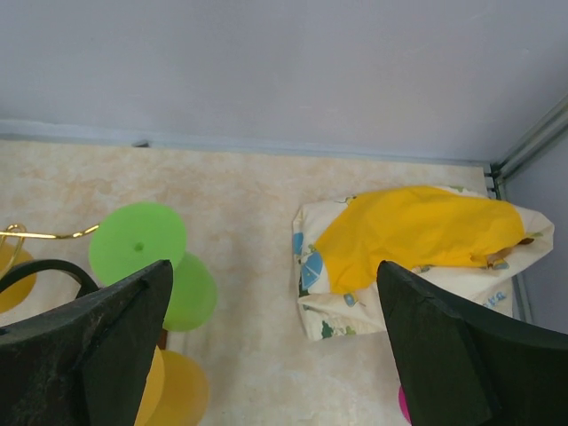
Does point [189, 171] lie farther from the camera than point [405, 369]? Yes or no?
yes
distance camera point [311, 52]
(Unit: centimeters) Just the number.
43.8
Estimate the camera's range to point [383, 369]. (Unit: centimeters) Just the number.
46.8
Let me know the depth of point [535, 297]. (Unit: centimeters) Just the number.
53.0
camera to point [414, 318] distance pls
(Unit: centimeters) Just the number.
10.8
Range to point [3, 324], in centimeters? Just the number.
48.3
